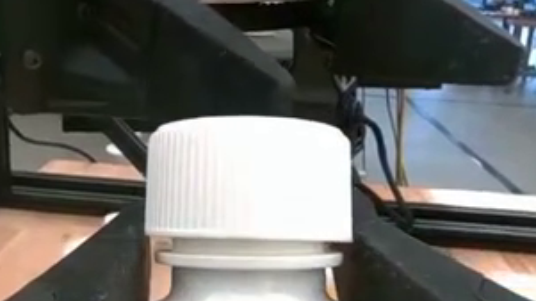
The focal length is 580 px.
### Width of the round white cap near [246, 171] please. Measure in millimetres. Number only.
18

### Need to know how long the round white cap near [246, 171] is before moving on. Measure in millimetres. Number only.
32

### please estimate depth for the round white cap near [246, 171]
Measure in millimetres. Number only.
84

